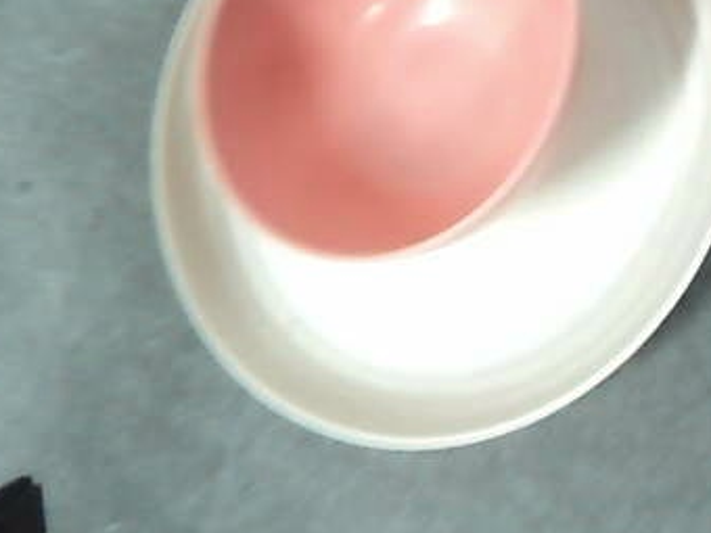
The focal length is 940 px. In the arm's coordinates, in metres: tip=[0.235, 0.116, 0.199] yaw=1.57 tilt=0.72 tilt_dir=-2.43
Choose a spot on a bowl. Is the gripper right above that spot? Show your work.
Bowl: pixel (390, 47)
Spot straight below the gripper: (686, 464)
Offset right in the image ≈ -0.091 m
Offset up in the image ≈ 0.139 m
Image right, in the arm's axes = (cos(yaw), sin(yaw)) = (cos(1.57), sin(1.57)) = (0.001, 1.000)
Image up, in the arm's axes = (-sin(yaw), cos(yaw)) = (-1.000, 0.001)
Move = offset right · image right + offset up · image up = -0.091 · (0.001, 1.000) + 0.139 · (-1.000, 0.001) = (-0.139, -0.091) m
New position = tip + move = (0.235, 0.116) + (-0.139, -0.091) = (0.096, 0.025) m
Length of the move = √((-0.139)² + (-0.091)²) = 0.166 m
Lined up (within 0.02 m)? 0.166 ≥ 0.02, so no
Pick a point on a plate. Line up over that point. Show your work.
Plate: pixel (540, 304)
Spot straight below the gripper: (686, 464)
Offset right in the image ≈ -0.041 m
Offset up in the image ≈ 0.048 m
Image right, in the arm's axes = (cos(yaw), sin(yaw)) = (cos(1.57), sin(1.57)) = (0.001, 1.000)
Image up, in the arm's axes = (-sin(yaw), cos(yaw)) = (-1.000, 0.001)
Move = offset right · image right + offset up · image up = -0.041 · (0.001, 1.000) + 0.048 · (-1.000, 0.001) = (-0.048, -0.041) m
New position = tip + move = (0.235, 0.116) + (-0.048, -0.041) = (0.187, 0.075) m
Length of the move = √((-0.048)² + (-0.041)²) = 0.063 m
Lined up to begin with (within 0.02 m)? 0.063 ≥ 0.02, so no
